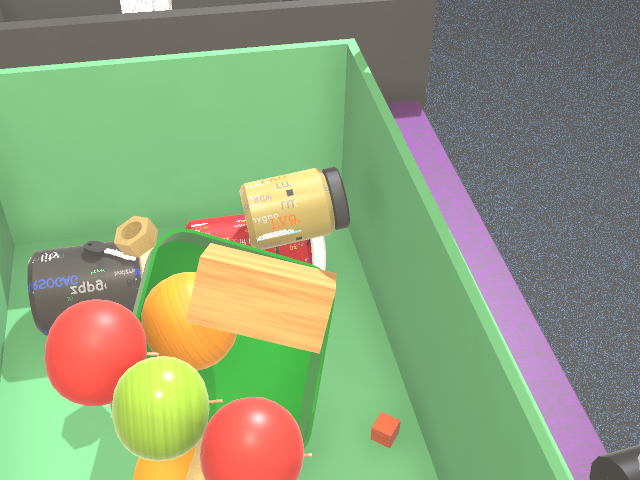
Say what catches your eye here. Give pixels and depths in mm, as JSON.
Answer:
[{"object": "nut", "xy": [136, 236], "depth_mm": 699}, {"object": "key", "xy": [102, 249], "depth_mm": 778}]

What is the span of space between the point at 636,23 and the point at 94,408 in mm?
2561

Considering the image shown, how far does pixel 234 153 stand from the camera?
0.894m

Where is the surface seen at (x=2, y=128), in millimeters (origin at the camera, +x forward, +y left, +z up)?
(814, 322, 113)

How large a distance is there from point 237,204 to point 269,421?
431mm

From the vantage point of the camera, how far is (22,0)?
1.654 meters

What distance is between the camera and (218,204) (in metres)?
0.937

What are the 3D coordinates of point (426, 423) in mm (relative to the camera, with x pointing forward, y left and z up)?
(715, -95, -163)

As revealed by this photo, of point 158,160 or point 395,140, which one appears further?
point 158,160

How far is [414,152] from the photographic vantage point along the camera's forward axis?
1.066 meters

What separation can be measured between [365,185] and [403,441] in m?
0.262

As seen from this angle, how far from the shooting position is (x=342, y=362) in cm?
79.5

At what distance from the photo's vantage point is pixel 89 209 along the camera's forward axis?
903 mm

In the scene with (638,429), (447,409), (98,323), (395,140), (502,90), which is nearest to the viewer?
(98,323)

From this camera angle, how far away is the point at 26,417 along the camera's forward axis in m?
0.741

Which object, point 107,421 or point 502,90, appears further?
point 502,90

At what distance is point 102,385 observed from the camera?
0.585m

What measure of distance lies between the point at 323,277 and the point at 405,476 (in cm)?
21.5
